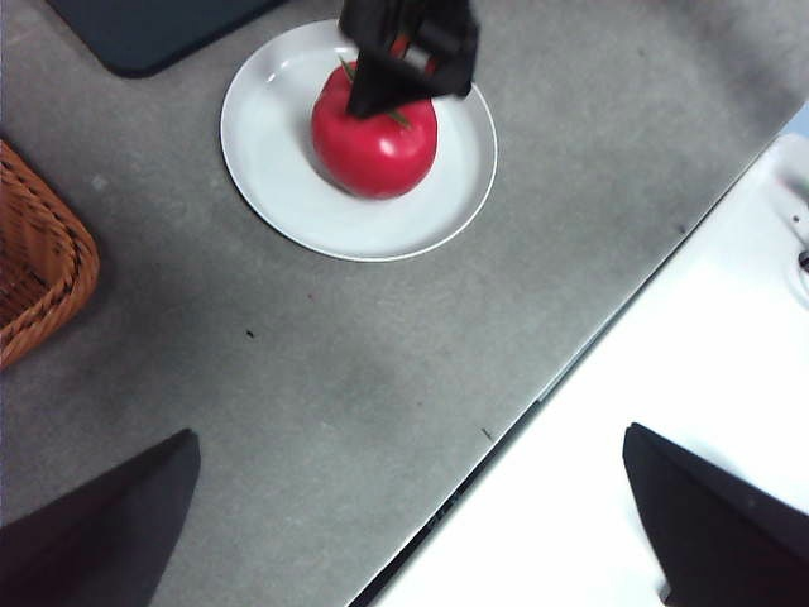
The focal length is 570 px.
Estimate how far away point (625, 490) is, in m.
0.363
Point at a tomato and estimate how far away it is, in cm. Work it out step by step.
Pixel: (377, 157)
Edges: (311, 117), (432, 162)
Span in the image = √((432 - 311)² + (162 - 117)²) = 129 px
Actual span ≈ 7.8 cm
Depth = focal length · actual span / span in the image = 570 · 7.8 / 129 = 34.5 cm
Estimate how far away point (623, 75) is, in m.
0.476
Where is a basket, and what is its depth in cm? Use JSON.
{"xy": [48, 253], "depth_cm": 30.2}
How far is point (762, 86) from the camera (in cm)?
50.2
